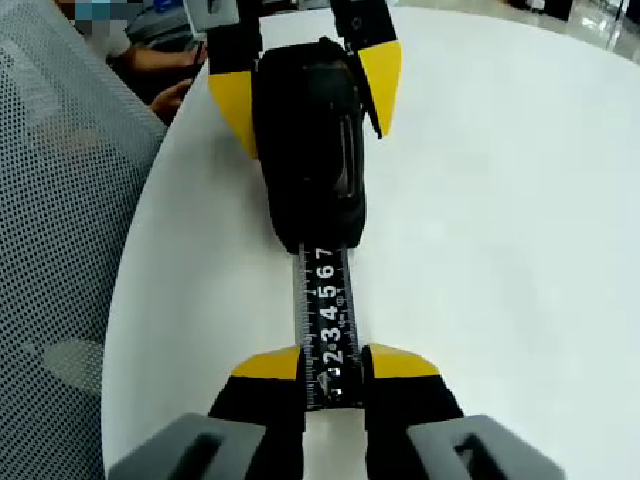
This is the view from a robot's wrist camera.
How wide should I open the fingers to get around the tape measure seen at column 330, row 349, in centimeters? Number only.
2.2
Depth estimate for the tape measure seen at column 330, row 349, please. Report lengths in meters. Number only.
0.108
